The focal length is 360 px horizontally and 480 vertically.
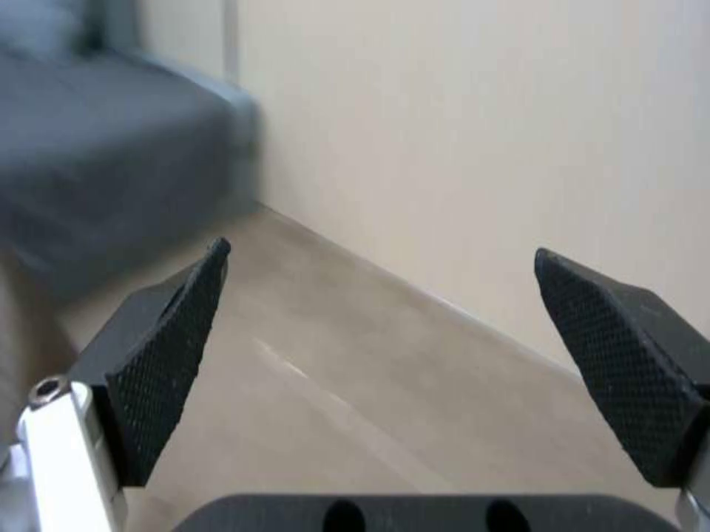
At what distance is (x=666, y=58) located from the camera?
57.7 centimetres

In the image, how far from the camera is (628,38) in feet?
1.914

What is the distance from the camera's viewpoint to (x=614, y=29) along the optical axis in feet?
1.936

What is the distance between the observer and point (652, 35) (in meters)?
0.575
